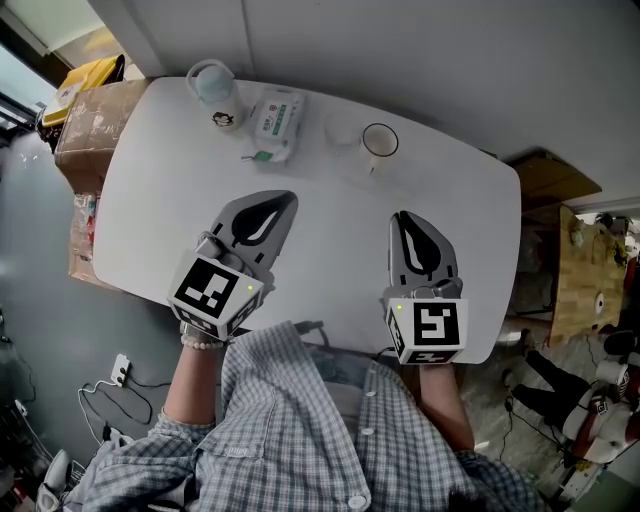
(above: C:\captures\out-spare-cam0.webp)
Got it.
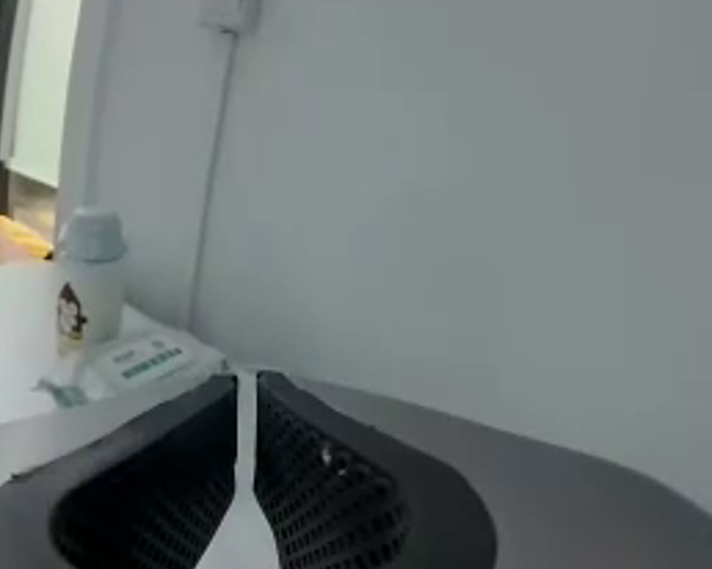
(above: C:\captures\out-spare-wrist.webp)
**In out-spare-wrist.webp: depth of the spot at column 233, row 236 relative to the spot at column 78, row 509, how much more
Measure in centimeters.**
56.1 centimetres

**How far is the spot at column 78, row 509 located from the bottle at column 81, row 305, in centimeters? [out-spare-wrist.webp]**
43.7 centimetres

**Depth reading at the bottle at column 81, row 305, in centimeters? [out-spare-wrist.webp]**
41.0 centimetres

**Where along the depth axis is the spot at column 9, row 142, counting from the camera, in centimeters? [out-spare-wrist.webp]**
119.3 centimetres

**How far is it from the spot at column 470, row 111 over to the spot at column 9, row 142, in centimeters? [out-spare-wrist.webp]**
167.2 centimetres

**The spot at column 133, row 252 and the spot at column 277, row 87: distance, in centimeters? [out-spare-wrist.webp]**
40.4 centimetres

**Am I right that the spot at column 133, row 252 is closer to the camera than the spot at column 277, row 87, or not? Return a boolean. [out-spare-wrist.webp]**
false

